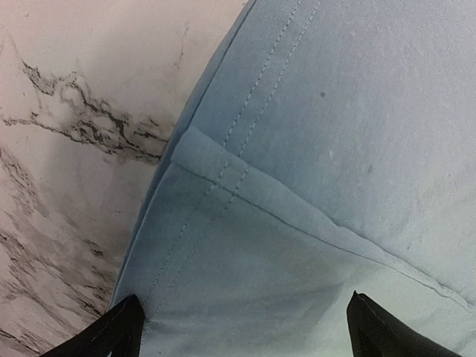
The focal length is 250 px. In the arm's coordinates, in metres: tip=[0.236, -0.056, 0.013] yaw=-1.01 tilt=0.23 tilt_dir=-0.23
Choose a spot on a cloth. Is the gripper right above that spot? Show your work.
Cloth: pixel (313, 182)
Going straight down, the gripper lands at: (241, 297)
Error right in the picture ≈ 0.029 m
Error up in the picture ≈ 0.050 m
Picture right, in the arm's axes = (cos(yaw), sin(yaw)) = (cos(-1.01), sin(-1.01)) = (0.532, -0.847)
Picture up, in the arm's axes = (-sin(yaw), cos(yaw)) = (0.847, 0.532)
Move = error right · picture right + error up · picture up = 0.029 · (0.532, -0.847) + 0.050 · (0.847, 0.532) = (0.058, 0.002) m
New position = tip + move = (0.236, -0.056) + (0.058, 0.002) = (0.294, -0.054) m
Distance to move = √(0.058² + 0.002²) = 0.058 m
Lined up (within 0.02 m)? 0.058 ≥ 0.02, so no
